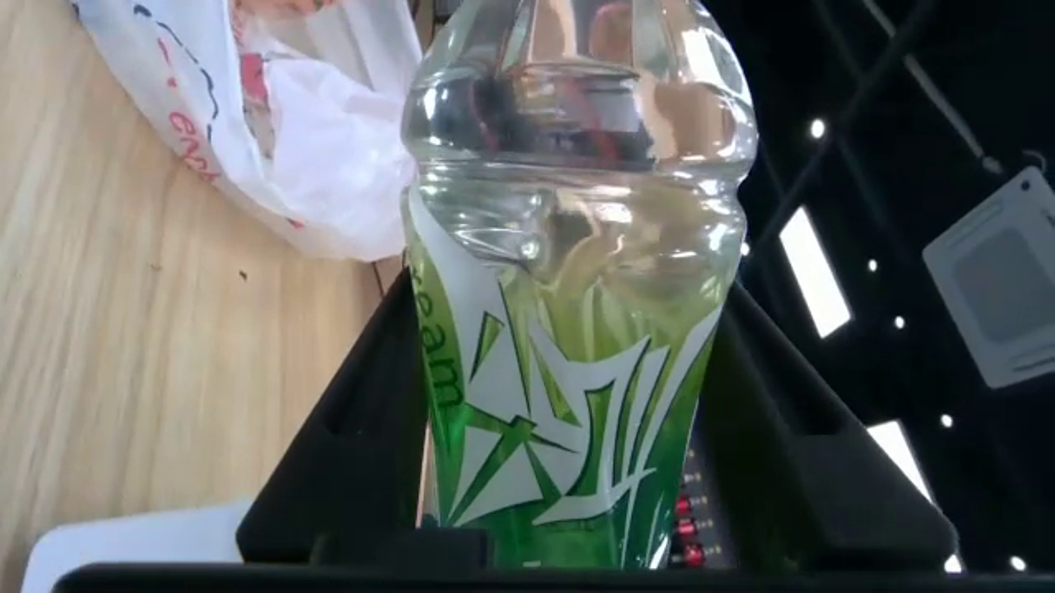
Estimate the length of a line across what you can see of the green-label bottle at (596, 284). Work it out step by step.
Physical span ≈ 5.4 cm
Opposite edges: (412, 284), (731, 284)
Apparent span = 731 - 412 = 319 px
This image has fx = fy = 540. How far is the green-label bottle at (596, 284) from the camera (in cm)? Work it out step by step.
Depth = focal length · physical span / apparent span = 540 · 5.4 / 319 = 9.1 cm
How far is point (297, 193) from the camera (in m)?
0.217
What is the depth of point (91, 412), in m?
0.169
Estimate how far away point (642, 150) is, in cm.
8.2
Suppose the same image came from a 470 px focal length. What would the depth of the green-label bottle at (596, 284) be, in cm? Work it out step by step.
Depth = focal length · physical span / apparent span = 470 · 5.4 / 319 = 8.0 cm
